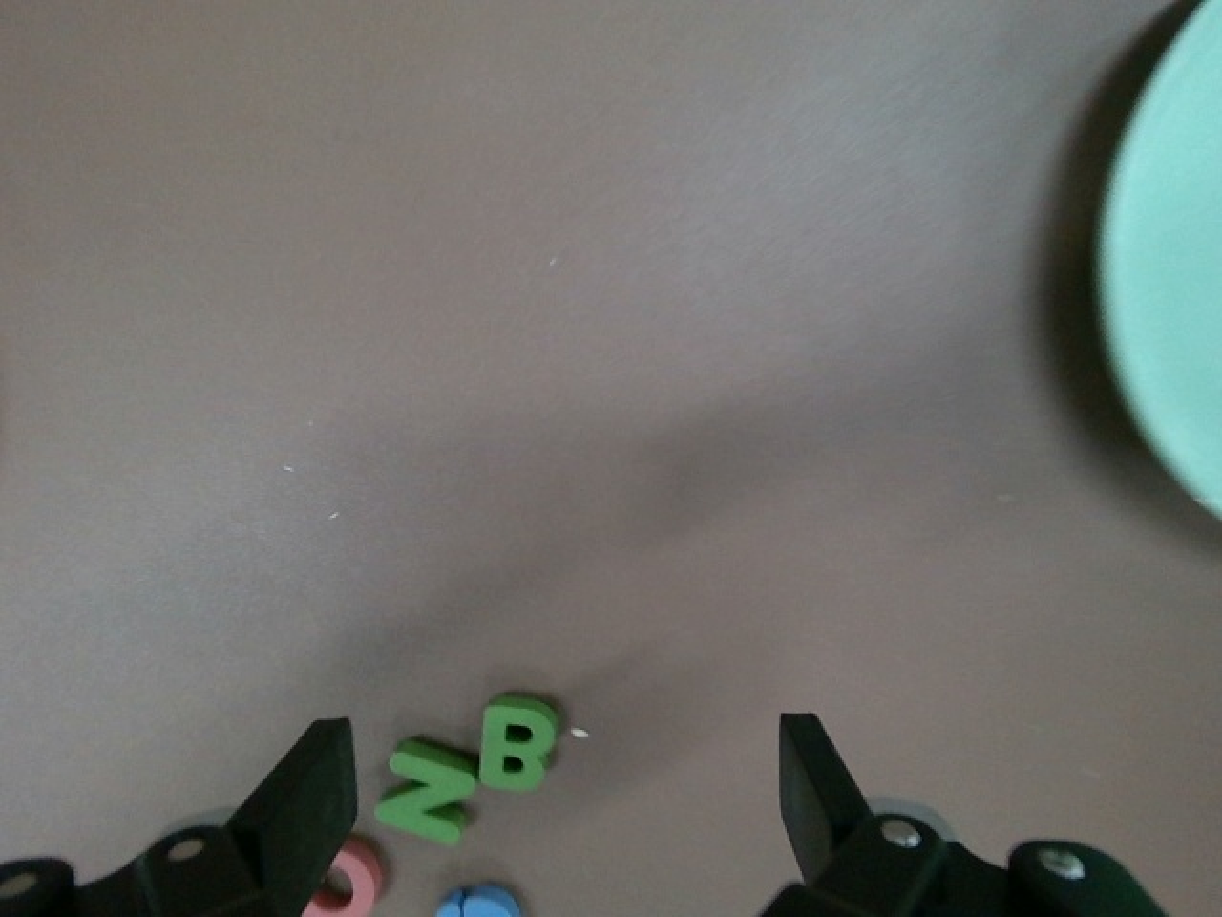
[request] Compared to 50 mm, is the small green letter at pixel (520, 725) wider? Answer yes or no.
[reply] No.
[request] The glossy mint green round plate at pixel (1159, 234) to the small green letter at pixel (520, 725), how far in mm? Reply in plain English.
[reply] As the crow flies, the glossy mint green round plate at pixel (1159, 234) to the small green letter at pixel (520, 725) is 249 mm.
